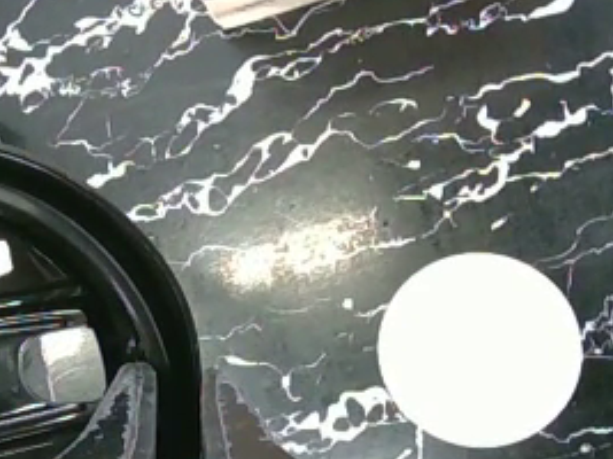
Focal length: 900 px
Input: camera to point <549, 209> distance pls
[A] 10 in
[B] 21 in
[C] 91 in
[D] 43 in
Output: [B]
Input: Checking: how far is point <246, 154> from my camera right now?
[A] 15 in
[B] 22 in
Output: [B]
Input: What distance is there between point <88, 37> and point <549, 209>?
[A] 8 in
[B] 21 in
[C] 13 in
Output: [C]
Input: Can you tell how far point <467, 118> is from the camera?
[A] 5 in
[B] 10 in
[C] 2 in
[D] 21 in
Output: [D]
